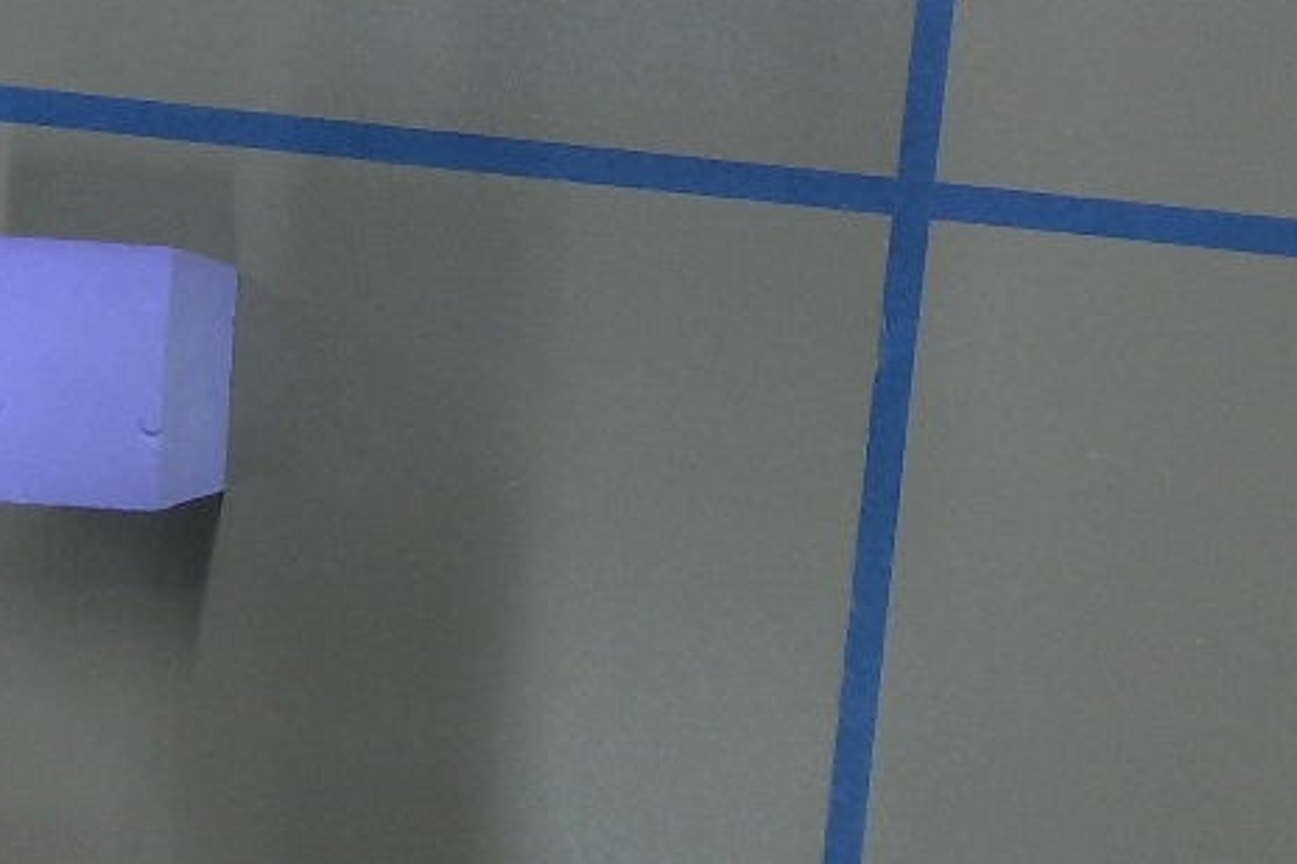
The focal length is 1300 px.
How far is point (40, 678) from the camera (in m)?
0.351
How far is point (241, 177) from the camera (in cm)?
35.3
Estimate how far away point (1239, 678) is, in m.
0.338
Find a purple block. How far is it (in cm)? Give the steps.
Location: (65, 364)
Edge pixels: (57, 505), (73, 242)
Apparent span = sqrt((73 - 57)**2 + (505 - 242)**2) = 263 px
Physical span ~ 5.9 cm
Depth = focal length * physical span / apparent span = 1300 * 5.9 / 263 = 29.2 cm
